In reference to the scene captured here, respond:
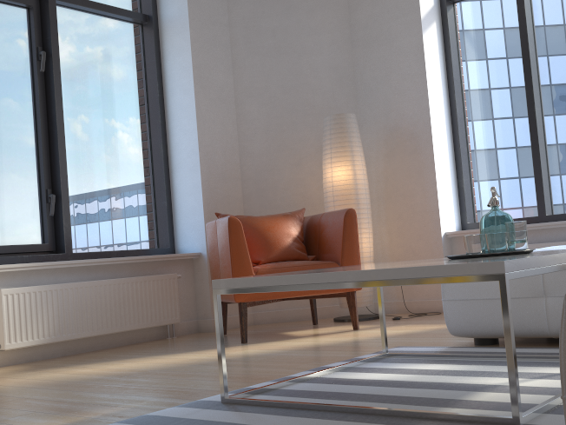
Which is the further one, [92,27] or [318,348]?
[92,27]

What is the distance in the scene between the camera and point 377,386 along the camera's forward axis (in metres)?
2.78

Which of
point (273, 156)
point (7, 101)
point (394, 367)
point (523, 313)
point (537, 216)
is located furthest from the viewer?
point (273, 156)

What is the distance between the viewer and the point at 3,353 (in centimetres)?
456

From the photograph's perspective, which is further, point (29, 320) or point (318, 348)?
point (29, 320)

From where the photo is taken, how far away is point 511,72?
5.94 meters

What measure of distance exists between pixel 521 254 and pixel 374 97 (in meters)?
3.57

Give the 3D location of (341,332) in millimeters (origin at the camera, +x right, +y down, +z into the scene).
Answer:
(376, 769, 4942)

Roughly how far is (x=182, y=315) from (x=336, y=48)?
2487 mm

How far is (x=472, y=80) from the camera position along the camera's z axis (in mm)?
6144

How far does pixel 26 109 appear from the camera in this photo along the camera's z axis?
17.2 feet

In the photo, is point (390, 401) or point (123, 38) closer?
point (390, 401)

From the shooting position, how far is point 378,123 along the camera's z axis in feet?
20.2

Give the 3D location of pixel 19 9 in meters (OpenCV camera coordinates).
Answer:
(-1.81, -1.39, 5.27)

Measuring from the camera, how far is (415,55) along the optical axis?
594cm

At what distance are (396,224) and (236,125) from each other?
150 centimetres

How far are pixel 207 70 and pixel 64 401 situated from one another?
3.44 meters

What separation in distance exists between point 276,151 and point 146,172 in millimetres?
1048

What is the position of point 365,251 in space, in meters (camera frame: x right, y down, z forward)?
(0.61, 0.29, 5.69)

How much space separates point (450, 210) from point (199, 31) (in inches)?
93.8

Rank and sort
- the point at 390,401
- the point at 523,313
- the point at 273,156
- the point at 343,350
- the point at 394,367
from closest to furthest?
the point at 390,401, the point at 394,367, the point at 523,313, the point at 343,350, the point at 273,156

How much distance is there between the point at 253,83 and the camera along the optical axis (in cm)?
621

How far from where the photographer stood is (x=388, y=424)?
2162 millimetres
